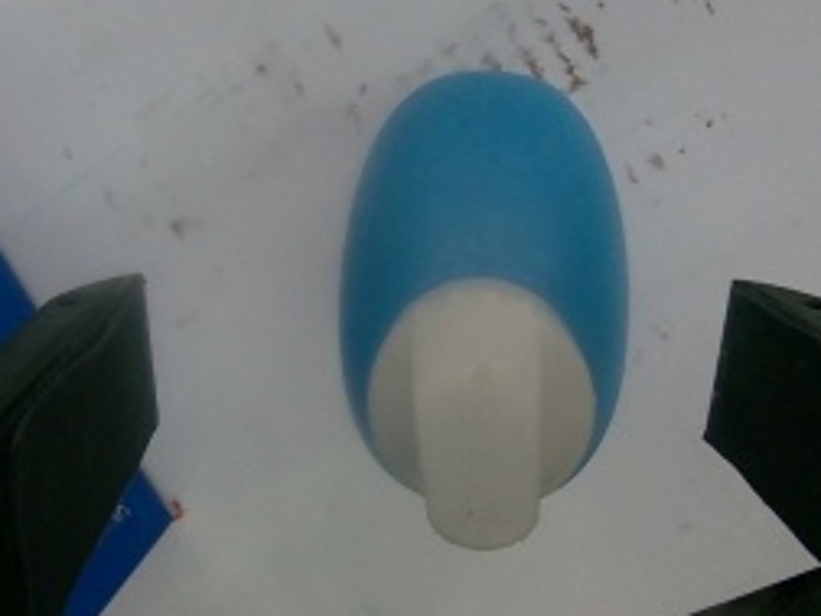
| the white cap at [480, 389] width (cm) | 3.2 |
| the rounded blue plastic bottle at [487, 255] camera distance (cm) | 11.4 |
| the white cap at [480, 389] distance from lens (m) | 0.096 |
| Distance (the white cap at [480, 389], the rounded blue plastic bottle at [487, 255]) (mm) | 26 |
